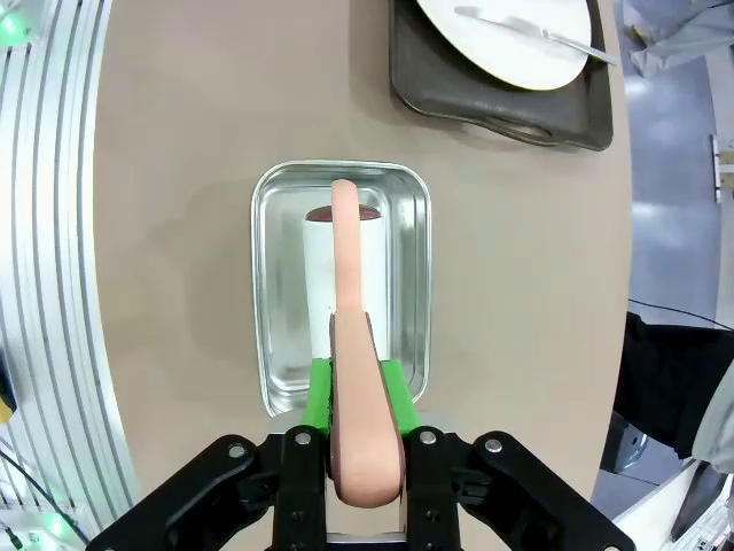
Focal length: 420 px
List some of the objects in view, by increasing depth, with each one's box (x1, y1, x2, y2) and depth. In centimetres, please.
- silver metal tray: [251, 160, 431, 416]; 31.0 cm
- dark gray plastic tray: [390, 0, 612, 150]; 33.6 cm
- white plate: [417, 0, 591, 91]; 35.5 cm
- silver table knife: [454, 6, 618, 65]; 35.5 cm

